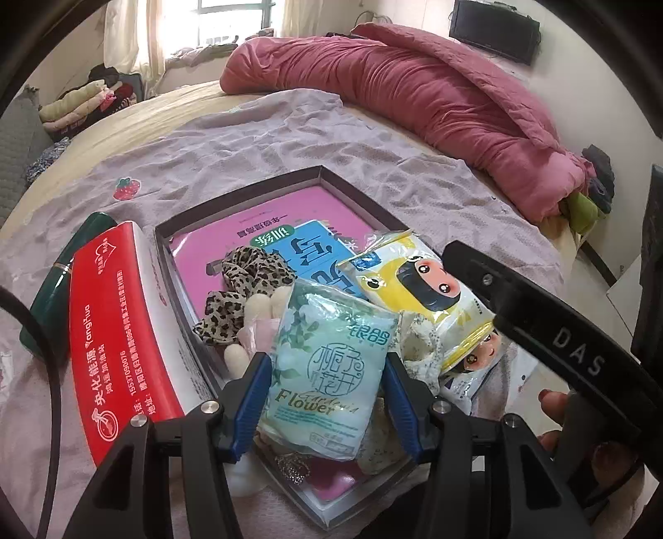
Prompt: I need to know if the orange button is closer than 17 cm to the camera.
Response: can't see any orange button

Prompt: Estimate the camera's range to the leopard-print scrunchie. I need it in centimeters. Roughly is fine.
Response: 19

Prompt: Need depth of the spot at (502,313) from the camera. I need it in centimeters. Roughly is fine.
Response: 7

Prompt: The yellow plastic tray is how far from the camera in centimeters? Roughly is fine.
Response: no yellow plastic tray visible

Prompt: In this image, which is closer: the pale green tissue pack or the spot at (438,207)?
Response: pale green tissue pack

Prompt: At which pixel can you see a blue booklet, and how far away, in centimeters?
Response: (311,249), 26 cm

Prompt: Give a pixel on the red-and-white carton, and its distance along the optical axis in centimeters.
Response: (112,332), 10 cm

